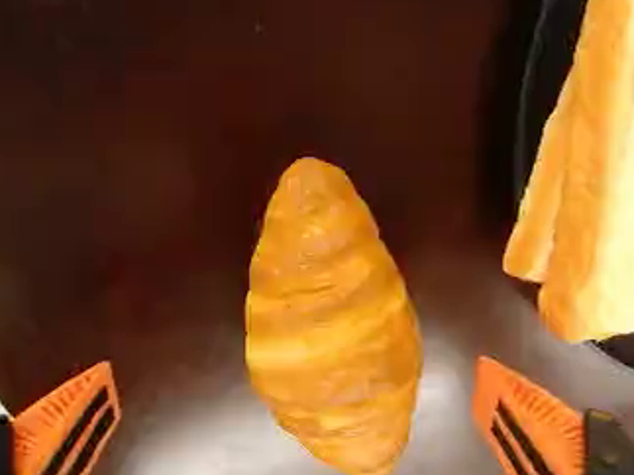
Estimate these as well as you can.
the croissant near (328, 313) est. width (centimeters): 6.1
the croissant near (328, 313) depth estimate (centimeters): 15.9
